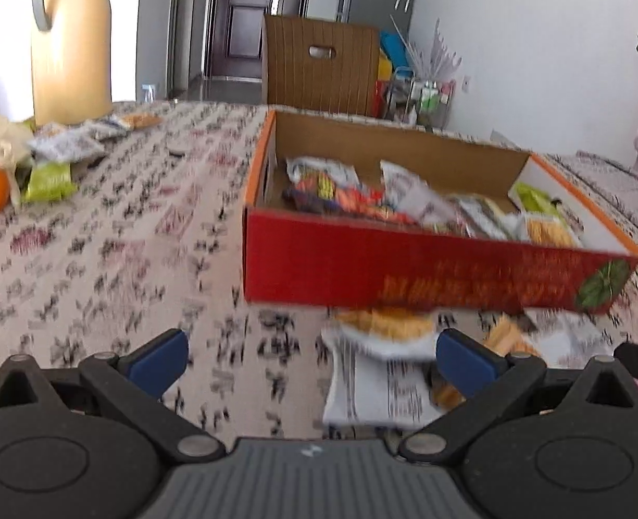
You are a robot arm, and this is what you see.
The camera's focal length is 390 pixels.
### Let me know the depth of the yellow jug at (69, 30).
39.5cm

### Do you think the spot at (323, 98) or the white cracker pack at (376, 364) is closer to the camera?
The white cracker pack at (376, 364)

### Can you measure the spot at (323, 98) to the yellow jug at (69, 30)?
84.9cm

